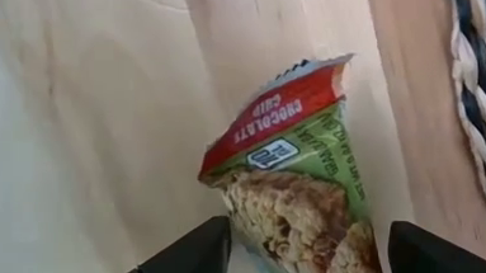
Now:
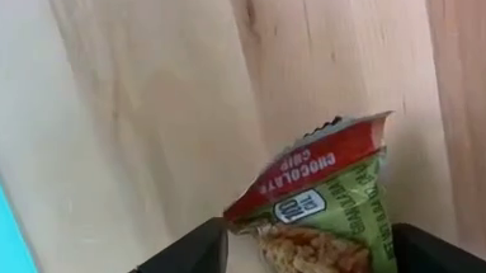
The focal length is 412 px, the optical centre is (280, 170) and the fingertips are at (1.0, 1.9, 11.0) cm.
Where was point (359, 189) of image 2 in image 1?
[328, 134]
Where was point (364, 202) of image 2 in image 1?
[335, 145]
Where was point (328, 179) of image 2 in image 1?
[295, 128]
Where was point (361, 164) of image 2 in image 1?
[324, 113]
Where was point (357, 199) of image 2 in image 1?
[328, 143]
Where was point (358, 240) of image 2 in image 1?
[333, 180]
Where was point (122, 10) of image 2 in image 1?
out of view
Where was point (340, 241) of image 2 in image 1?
[318, 183]
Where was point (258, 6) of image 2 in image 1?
out of view
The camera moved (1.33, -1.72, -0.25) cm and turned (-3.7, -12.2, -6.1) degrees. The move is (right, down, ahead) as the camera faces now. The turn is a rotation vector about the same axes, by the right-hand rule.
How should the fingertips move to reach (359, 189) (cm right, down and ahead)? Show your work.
In image 1: (328, 134)
Lens distortion: small
Without the rotation = (328, 134) rotated by (3.7, 12.2, 6.1) degrees = (427, 115)
Disparity in y = 115 - 189 = -74 px
Pixels from centre = 115 - 170 = -55 px
Depth = (focal length * move down - pixels from centre * move ahead) / disparity = (412 * (-1.72) - (-55) * (-0.25)) / (-74) = (-708.64 - 13.75) / (-74) = -722.39 / (-74) = 9.8 cm
Right of the camera = (x - centre x) * depth / focal length = (359 - 280) * 9.8 / 412 = 1.9 cm
Down from the camera = (y - centre y) * depth / focal length = (189 - 170) * 9.8 / 412 = 0.5 cm
From the fingertips = (right, down, depth) - fingertips = (1.9, 0.5, 9.8) - (1.0, 1.9, 11.0) = (0.9, -1.4, -1.2) cm
Between the fingers? maybe
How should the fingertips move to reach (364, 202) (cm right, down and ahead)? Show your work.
In image 1: (335, 145)
Lens distortion: small
Without the rotation = (335, 145) rotated by (3.7, 12.2, 6.1) degrees = (433, 127)
Disparity in y = 127 - 202 = -75 px
Pixels from centre = 127 - 170 = -43 px
Depth = (focal length * move down - pixels from centre * move ahead) / disparity = (412 * (-1.72) - (-43) * (-0.25)) / (-75) = (-708.64 - 10.75) / (-75) = -719.39 / (-75) = 9.6 cm
Right of the camera = (x - centre x) * depth / focal length = (364 - 280) * 9.6 / 412 = 2.0 cm
Down from the camera = (y - centre y) * depth / focal length = (202 - 170) * 9.6 / 412 = 0.7 cm
From the fingertips = (right, down, depth) - fingertips = (2.0, 0.7, 9.6) - (1.0, 1.9, 11.0) = (1.0, -1.2, -1.4) cm
Between the fingers? maybe
